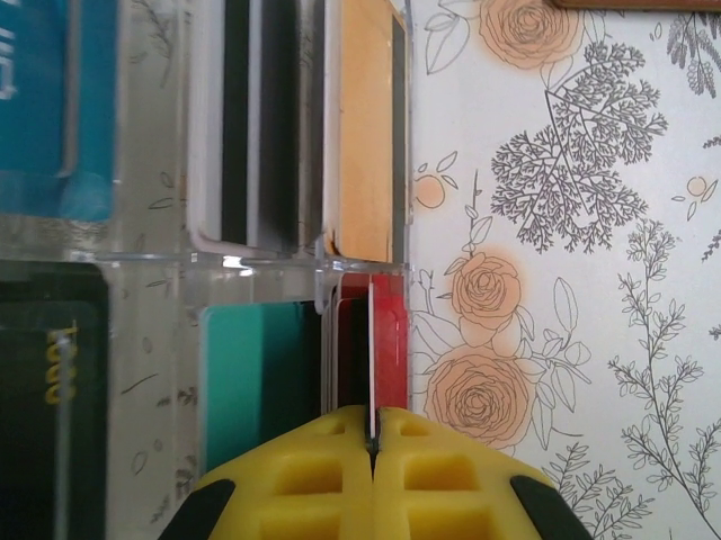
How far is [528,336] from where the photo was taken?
164 millimetres

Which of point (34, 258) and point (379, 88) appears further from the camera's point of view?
point (379, 88)

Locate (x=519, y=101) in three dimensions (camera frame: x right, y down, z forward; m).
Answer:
(0.060, -0.065, 0.167)

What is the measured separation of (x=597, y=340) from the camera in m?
0.164

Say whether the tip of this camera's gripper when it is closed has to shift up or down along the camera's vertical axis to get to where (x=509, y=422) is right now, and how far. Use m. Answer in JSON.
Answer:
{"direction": "down", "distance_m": 0.023}

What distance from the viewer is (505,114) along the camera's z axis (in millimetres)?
167

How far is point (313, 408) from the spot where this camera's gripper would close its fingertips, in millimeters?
21

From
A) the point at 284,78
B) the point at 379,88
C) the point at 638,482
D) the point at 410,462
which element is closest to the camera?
the point at 410,462

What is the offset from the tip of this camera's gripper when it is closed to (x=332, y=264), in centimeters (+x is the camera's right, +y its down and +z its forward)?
(-1.0, -3.6, 2.1)

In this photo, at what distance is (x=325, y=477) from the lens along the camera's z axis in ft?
0.230

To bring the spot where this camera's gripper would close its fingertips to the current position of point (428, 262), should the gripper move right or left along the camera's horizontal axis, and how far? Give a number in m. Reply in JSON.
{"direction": "right", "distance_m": 0.022}

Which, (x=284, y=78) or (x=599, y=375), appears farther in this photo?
(x=599, y=375)

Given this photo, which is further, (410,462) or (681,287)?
(681,287)

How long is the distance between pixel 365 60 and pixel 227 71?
46 millimetres

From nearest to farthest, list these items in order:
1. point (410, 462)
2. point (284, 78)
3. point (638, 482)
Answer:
point (410, 462) → point (284, 78) → point (638, 482)

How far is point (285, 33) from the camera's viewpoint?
11.2 cm

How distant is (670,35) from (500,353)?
139mm

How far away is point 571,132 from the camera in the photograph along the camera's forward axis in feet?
0.546

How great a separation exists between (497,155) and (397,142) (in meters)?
0.043

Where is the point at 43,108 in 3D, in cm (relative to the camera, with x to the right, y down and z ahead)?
(-6.2, -3.1, 8.4)

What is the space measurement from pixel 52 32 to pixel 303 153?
0.187 ft

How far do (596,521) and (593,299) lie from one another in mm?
83

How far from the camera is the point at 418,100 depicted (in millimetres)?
167

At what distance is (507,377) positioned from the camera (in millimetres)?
164

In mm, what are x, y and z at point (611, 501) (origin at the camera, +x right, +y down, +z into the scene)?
(92, 86, 162)

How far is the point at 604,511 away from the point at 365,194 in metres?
0.148

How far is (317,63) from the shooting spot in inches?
4.41
